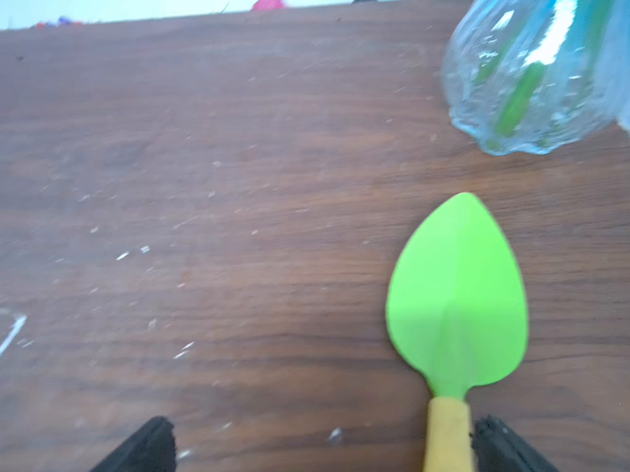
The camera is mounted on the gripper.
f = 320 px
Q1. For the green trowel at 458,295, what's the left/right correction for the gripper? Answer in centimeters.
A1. Right: 7.7 centimeters.

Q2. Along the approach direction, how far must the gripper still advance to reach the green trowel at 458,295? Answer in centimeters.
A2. ~9.0 centimeters.

